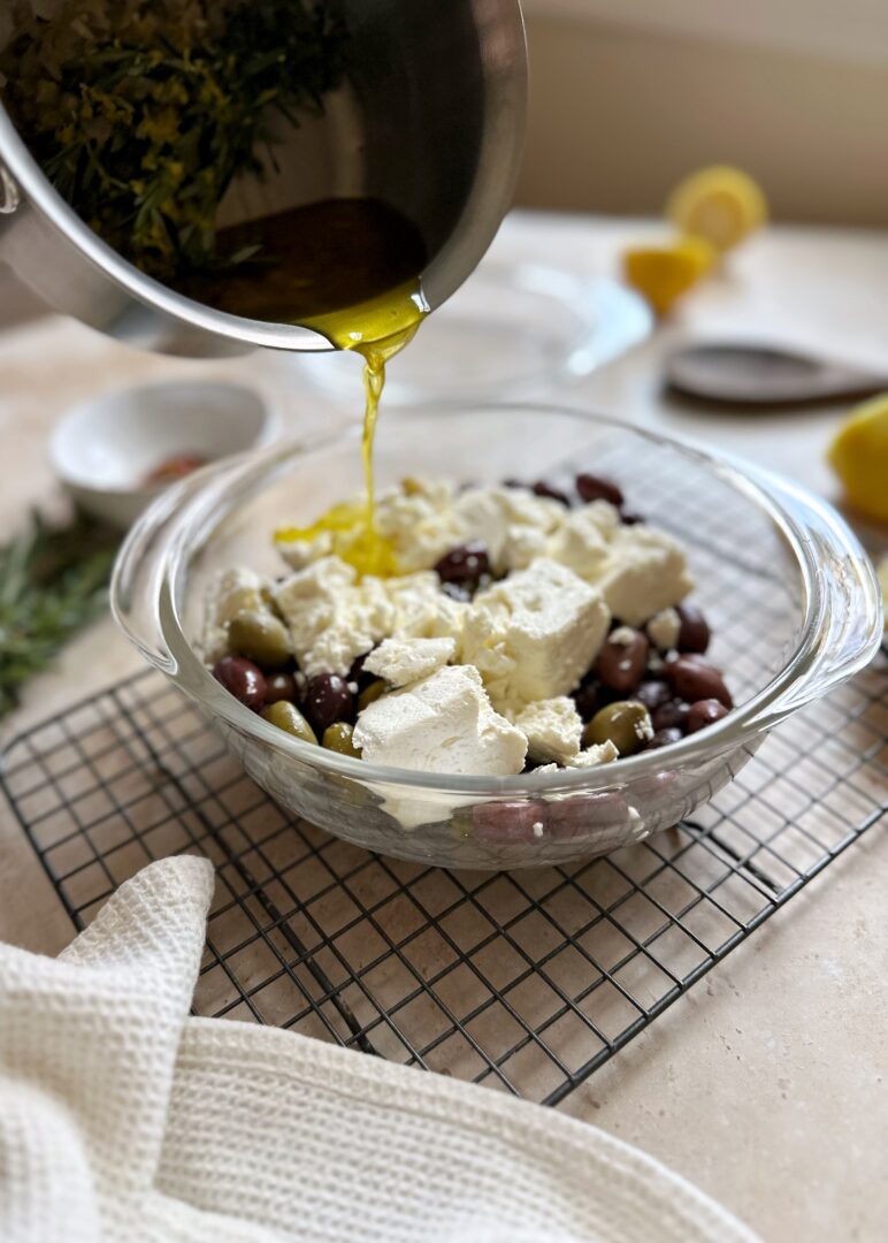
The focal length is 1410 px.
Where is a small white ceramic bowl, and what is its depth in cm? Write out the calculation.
Pixel: (150, 440)
Edges: (55, 470), (266, 403)
Span in the image = √((266 − 55)² + (470 − 403)²) = 221 px
Real span ≈ 10.1 cm
Depth = focal length × real span ÷ span in the image = 1410 × 10.1 ÷ 221 = 64.4 cm
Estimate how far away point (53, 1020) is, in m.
0.381
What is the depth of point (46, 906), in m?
0.452
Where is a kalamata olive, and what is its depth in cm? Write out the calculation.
Pixel: (587, 816)
Edges: (544, 820), (627, 813)
Span in the image = √((627 − 544)² + (820 − 813)²) = 83 px
Real span ≈ 2.4 cm
Depth = focal length × real span ÷ span in the image = 1410 × 2.4 ÷ 83 = 40.8 cm
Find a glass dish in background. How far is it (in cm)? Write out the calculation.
Pixel: (498, 338)
Edges: (307, 383), (644, 304)
Span in the image = √((644 − 307)² + (383 − 304)²) = 346 px
Real span ≈ 17.8 cm
Depth = focal length × real span ÷ span in the image = 1410 × 17.8 ÷ 346 = 72.5 cm
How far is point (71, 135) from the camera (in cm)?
41.2
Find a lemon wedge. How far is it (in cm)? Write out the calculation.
Pixel: (667, 268)
Edges: (628, 282), (714, 252)
Span in the image = √((714 − 628)² + (282 − 252)²) = 91 px
Real span ≈ 4.8 cm
Depth = focal length × real span ÷ span in the image = 1410 × 4.8 ÷ 91 = 74.4 cm
